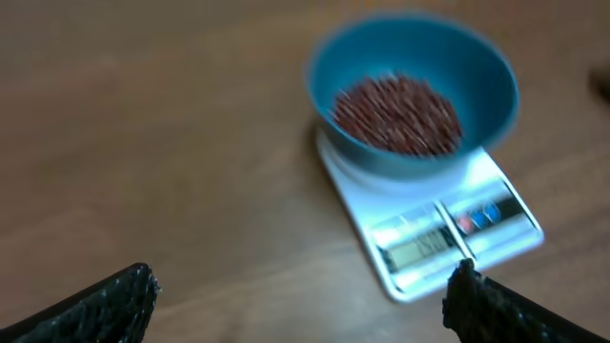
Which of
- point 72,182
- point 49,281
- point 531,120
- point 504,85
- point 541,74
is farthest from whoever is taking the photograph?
point 541,74

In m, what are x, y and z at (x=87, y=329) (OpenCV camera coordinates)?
(-0.048, 0.035, 0.067)

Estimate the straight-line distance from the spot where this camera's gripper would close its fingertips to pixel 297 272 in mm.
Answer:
192

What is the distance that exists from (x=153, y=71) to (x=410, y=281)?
0.41m

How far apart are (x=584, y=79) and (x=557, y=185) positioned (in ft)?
0.59

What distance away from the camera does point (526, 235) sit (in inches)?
10.79

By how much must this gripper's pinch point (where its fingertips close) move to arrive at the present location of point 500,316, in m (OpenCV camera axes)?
(0.046, 0.000, -0.024)

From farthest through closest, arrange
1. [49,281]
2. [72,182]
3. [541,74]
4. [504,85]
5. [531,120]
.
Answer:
[541,74] → [531,120] → [72,182] → [49,281] → [504,85]

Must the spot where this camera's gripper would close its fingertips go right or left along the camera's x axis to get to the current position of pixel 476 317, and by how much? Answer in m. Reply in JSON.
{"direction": "right", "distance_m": 0.046}

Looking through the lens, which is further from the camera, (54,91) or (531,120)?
(54,91)

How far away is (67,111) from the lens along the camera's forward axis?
39.1 centimetres

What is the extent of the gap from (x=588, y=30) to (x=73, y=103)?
2.356ft

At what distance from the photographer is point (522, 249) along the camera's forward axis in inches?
10.60

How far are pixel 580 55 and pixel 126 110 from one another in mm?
605

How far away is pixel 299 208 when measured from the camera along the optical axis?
1.023 feet

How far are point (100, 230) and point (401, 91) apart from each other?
333mm

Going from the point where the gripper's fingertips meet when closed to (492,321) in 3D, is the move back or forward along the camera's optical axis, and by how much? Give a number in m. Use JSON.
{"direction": "back", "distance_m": 0.020}

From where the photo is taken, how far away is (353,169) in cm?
28.8

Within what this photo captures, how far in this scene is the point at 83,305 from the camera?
6.6 cm

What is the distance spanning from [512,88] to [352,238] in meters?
0.19

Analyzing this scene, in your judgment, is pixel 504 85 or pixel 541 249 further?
pixel 541 249

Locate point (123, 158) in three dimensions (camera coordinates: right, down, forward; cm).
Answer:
(-20.9, -1.6, 35.0)

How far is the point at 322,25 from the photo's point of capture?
0.47 metres

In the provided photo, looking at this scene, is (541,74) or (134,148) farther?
(541,74)

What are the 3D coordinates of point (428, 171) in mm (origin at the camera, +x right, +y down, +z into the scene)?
(90, -1, 229)

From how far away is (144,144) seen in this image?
1.181 feet

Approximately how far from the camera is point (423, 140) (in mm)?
281
